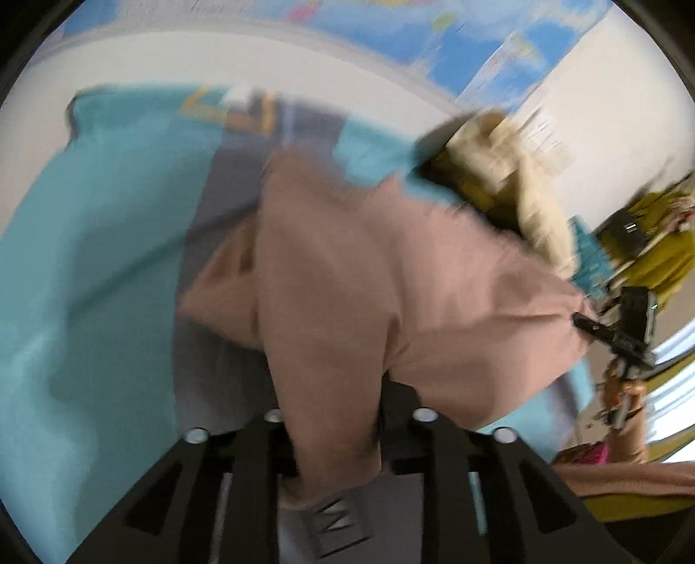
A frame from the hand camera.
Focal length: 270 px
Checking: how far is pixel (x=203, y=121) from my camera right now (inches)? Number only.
9.9
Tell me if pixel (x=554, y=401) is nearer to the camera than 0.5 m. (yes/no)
yes
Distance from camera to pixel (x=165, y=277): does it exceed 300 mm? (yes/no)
no
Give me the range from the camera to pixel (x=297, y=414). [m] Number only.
0.077
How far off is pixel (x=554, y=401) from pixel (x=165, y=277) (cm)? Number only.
48.7
